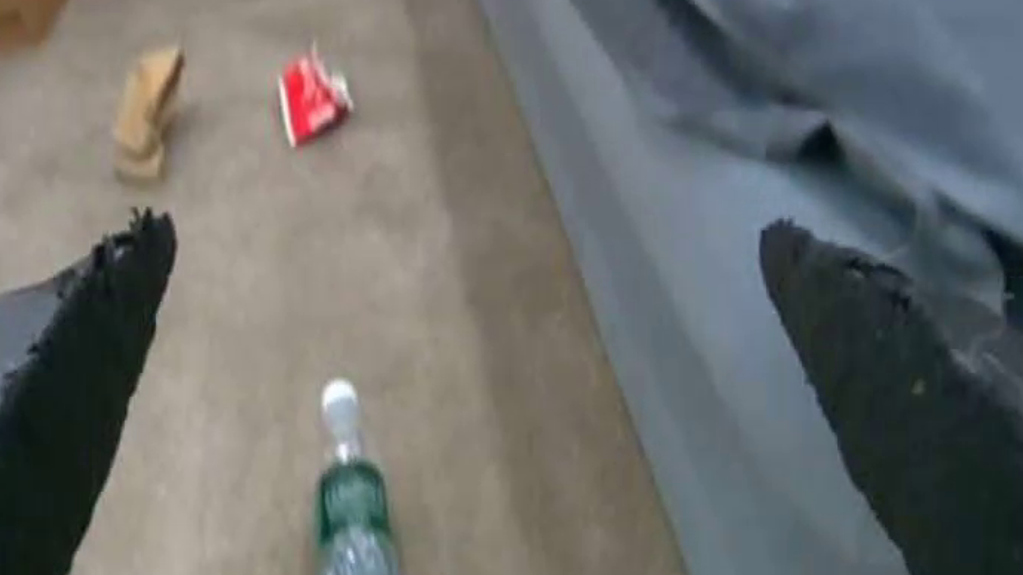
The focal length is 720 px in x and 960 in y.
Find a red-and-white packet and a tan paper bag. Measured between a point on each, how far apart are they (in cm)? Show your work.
Red-and-white packet: pixel (314, 97), depth ≈ 105.9 cm
Tan paper bag: pixel (149, 109), depth ≈ 99.4 cm
Difference in the image plane ≈ 22.0 cm
Depth difference = 105.9 − 99.4 = 6.5 cm
Distance = √(difference in the image plane² + depth difference²) = √(22.0² + 6.5²) = 22.9 cm
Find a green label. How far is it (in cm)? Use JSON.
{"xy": [354, 517], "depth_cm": 53.5}
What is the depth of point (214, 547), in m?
0.61
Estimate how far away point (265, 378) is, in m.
0.73
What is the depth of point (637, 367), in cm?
60.6
